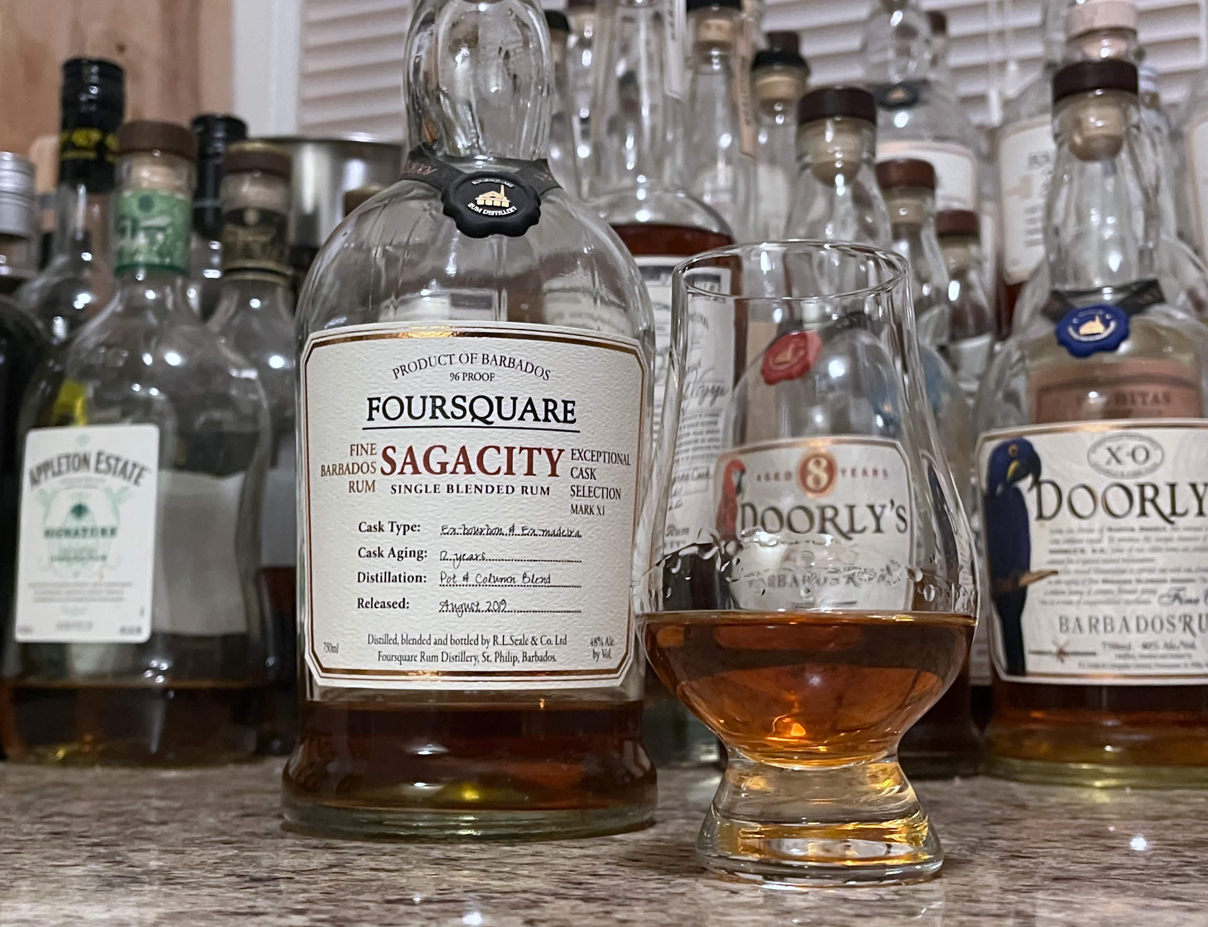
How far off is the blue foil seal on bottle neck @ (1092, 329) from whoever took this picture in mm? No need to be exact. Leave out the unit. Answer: 675
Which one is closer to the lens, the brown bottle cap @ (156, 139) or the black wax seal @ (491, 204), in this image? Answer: black wax seal
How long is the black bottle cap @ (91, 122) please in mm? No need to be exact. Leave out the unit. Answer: 48
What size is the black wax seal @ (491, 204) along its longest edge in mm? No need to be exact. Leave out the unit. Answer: 27
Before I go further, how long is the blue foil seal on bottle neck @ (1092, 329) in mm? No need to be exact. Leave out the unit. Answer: 23
